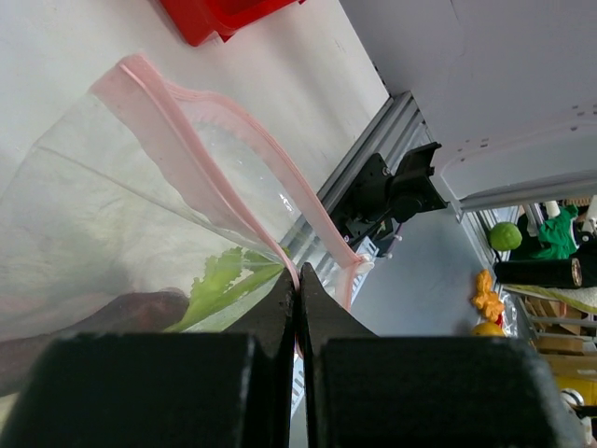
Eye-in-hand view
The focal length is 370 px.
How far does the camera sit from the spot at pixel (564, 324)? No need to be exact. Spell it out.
Three hundred sixty-seven centimetres

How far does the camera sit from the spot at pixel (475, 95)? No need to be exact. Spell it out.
Sixty-nine centimetres

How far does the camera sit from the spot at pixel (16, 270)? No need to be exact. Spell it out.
Twenty-eight centimetres

